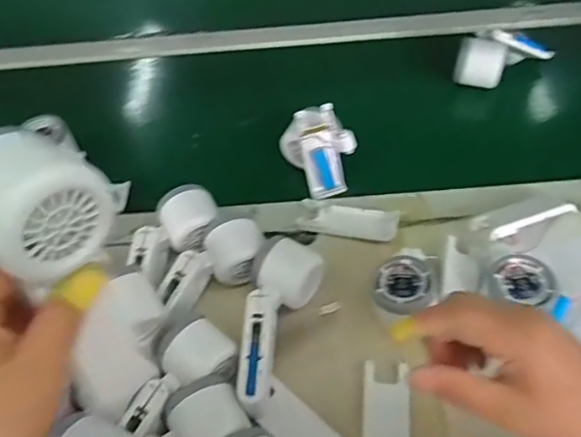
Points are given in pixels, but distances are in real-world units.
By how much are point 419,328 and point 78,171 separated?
0.20 metres

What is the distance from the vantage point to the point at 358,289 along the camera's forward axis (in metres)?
0.51

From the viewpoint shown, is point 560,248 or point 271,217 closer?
point 560,248

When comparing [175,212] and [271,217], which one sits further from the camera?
[271,217]

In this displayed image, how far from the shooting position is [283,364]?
1.559ft

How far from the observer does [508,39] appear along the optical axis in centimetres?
65.8

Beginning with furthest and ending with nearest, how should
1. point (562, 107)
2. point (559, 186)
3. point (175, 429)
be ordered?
1. point (562, 107)
2. point (559, 186)
3. point (175, 429)

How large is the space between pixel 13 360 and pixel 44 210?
71 mm

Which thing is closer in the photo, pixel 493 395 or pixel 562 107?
pixel 493 395

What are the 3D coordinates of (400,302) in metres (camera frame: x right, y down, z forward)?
(0.095, 0.073, 0.448)

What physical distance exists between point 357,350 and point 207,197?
0.21 metres

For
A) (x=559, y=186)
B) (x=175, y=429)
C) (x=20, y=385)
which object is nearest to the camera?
(x=20, y=385)

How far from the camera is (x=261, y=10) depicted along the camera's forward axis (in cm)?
144.6

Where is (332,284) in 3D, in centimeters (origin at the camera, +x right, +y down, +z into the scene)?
(4.2, 6.7, 52.3)

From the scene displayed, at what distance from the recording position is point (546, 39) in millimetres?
892

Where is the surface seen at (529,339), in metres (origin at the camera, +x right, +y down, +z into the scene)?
(0.129, 0.065, 0.280)

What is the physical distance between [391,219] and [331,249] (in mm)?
71

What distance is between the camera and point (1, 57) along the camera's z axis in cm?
74.4

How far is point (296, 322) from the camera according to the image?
50.4cm

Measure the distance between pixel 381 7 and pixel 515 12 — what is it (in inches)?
23.94

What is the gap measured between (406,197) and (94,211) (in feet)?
1.32

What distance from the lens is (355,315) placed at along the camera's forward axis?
0.50m

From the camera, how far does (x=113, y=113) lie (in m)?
1.61
